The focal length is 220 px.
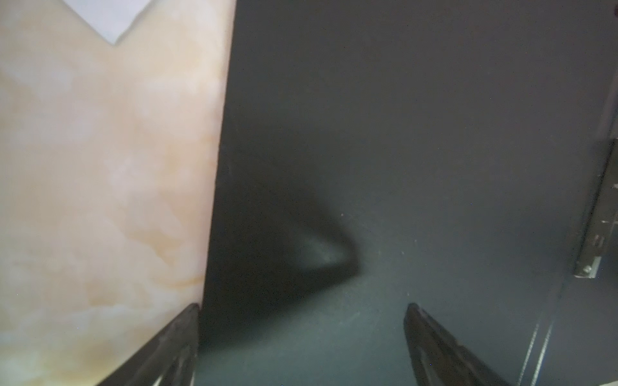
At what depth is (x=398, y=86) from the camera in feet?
0.317

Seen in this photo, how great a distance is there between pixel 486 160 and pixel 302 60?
0.108m

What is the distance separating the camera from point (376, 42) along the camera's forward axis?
9.1cm

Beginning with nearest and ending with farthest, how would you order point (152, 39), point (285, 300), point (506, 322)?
point (152, 39) → point (285, 300) → point (506, 322)

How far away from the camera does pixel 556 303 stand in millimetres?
153

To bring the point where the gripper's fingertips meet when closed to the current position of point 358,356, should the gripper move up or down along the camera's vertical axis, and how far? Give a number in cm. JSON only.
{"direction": "down", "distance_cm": 3.1}

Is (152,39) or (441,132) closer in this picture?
(152,39)

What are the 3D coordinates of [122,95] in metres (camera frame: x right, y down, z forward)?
(-0.061, -0.031, 0.074)

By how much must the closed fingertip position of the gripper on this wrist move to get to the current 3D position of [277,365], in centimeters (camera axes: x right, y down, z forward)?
(-1.1, 2.6, 0.9)

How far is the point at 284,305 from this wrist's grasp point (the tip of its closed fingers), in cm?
0.9

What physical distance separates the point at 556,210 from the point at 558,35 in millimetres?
94

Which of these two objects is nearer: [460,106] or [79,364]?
[79,364]

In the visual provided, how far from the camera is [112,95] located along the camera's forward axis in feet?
0.240

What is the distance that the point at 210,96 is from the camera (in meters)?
0.080

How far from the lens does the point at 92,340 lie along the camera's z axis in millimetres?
83

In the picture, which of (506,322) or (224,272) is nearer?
(224,272)

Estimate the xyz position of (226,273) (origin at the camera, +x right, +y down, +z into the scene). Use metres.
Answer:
(-0.031, 0.032, 0.090)

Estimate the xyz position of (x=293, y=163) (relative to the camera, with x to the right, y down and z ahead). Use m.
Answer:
(-0.004, -0.011, 0.090)

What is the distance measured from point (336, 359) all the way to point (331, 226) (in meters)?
0.068

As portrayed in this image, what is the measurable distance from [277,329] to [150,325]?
53mm

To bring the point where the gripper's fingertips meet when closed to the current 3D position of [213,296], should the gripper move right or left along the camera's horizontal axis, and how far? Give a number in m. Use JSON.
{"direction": "left", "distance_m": 0.036}

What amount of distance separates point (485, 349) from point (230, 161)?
0.632ft

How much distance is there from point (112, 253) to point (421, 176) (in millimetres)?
134

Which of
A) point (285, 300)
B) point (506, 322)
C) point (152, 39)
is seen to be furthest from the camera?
point (506, 322)

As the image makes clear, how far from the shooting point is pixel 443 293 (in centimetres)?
12.2

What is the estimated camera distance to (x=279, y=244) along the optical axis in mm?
94

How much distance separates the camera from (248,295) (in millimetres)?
94
